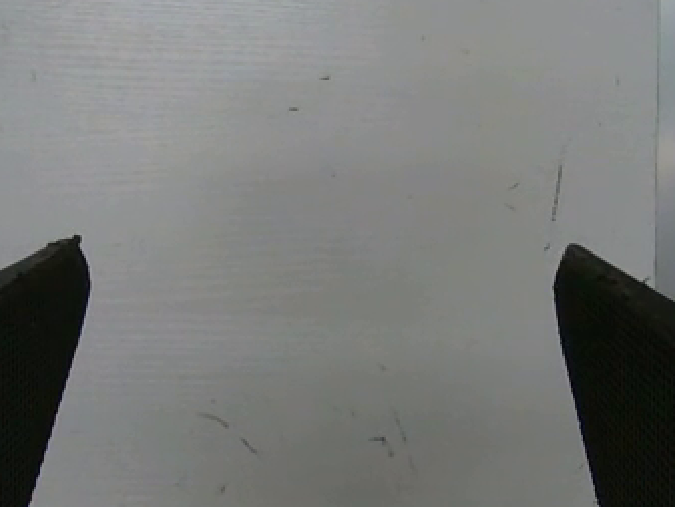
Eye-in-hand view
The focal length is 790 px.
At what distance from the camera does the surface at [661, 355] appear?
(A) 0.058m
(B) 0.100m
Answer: B
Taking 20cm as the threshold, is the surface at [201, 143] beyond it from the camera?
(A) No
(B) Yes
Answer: B
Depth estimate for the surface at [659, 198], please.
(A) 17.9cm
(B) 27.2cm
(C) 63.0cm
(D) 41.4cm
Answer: D
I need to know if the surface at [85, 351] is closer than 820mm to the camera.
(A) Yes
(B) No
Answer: A
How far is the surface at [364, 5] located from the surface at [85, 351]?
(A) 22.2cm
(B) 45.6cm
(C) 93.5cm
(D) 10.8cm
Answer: A
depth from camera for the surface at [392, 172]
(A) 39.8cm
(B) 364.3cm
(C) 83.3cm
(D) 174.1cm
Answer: A
